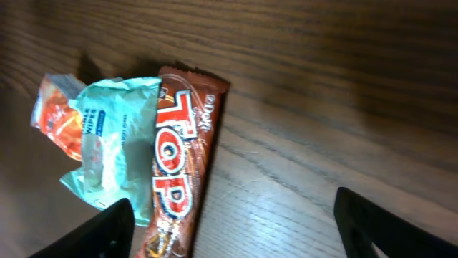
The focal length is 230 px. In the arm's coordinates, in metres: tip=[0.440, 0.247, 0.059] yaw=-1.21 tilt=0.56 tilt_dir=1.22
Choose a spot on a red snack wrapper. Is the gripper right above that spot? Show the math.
Red snack wrapper: pixel (191, 90)
Spot straight below the gripper: (270, 174)
Error right in the image: about -0.050 m
Error up in the image: about 0.055 m
Image right, in the arm's axes = (cos(yaw), sin(yaw)) = (cos(-1.21), sin(-1.21)) = (0.353, -0.936)
Image up, in the arm's axes = (-sin(yaw), cos(yaw)) = (0.936, 0.353)
Move = error right * image right + error up * image up = -0.050 * (0.353, -0.936) + 0.055 * (0.936, 0.353) = (0.034, 0.066) m
New position = tip + move = (0.440, 0.247) + (0.034, 0.066) = (0.474, 0.313) m
Length of the move = sqrt(0.034^2 + 0.066^2) = 0.074 m
Lined up (within 0.02 m)? 0.074 >= 0.02, so no
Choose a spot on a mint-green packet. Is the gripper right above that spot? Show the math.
Mint-green packet: pixel (115, 104)
Spot straight below the gripper: (270, 174)
Error right in the image: about -0.099 m
Error up in the image: about 0.046 m
Image right, in the arm's axes = (cos(yaw), sin(yaw)) = (cos(-1.21), sin(-1.21)) = (0.353, -0.936)
Image up, in the arm's axes = (-sin(yaw), cos(yaw)) = (0.936, 0.353)
Move = error right * image right + error up * image up = -0.099 * (0.353, -0.936) + 0.046 * (0.936, 0.353) = (0.008, 0.109) m
New position = tip + move = (0.440, 0.247) + (0.008, 0.109) = (0.448, 0.356) m
Length of the move = sqrt(0.008^2 + 0.109^2) = 0.109 m
Lined up (within 0.02 m)? 0.109 >= 0.02, so no
